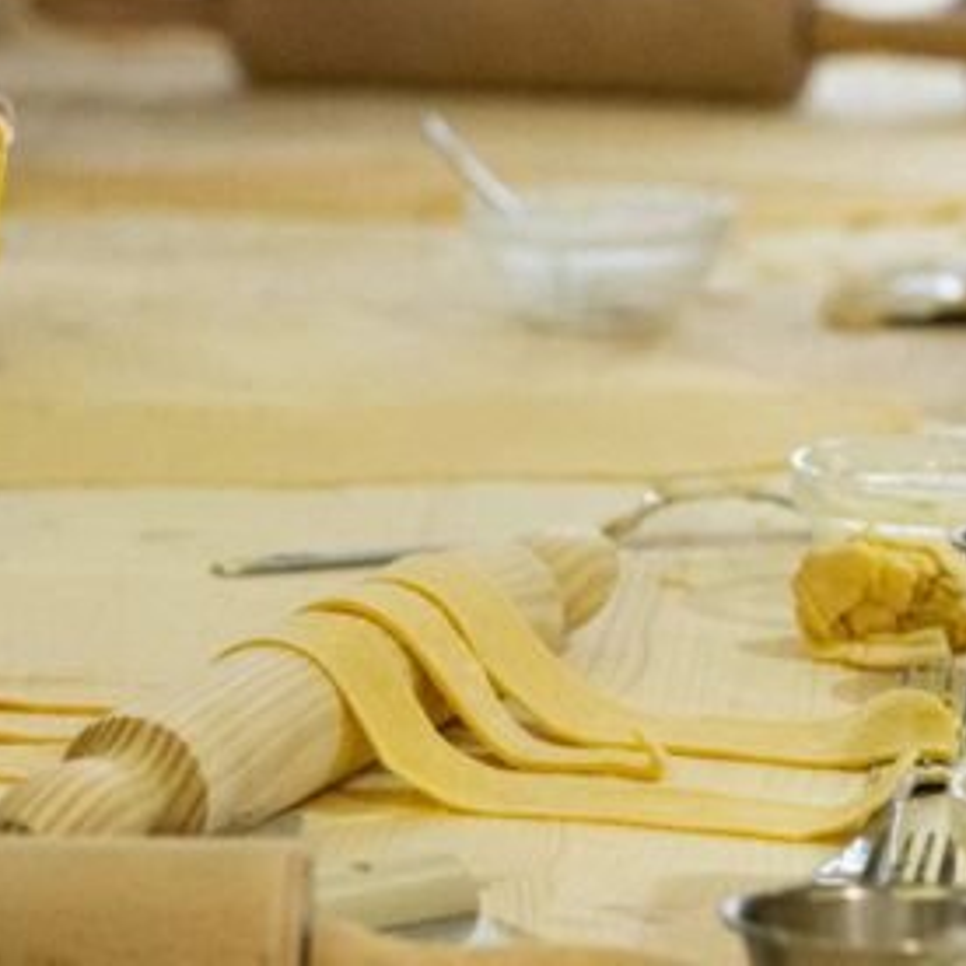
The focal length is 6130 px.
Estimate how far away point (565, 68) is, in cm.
317.5
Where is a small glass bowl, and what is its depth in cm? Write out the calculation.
Location: (603, 253)
Edge pixels: (491, 260), (726, 239)
Apparent size = sqrt((726 - 491)^2 + (260 - 239)^2) = 236 px
Actual size ≈ 9.4 cm
Distance from the camera = focal length * actual size / apparent size = 6130 * 9.4 / 236 = 244.2 cm
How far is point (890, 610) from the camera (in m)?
1.851
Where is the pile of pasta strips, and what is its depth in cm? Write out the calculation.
Location: (572, 722)
Edge pixels: (243, 645), (943, 757)
Apparent size = sqrt((943 - 243)^2 + (757 - 645)^2) = 709 px
Actual size ≈ 20.2 cm
Distance from the camera = focal length * actual size / apparent size = 6130 * 20.2 / 709 = 174.6 cm
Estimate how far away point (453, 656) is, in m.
1.758
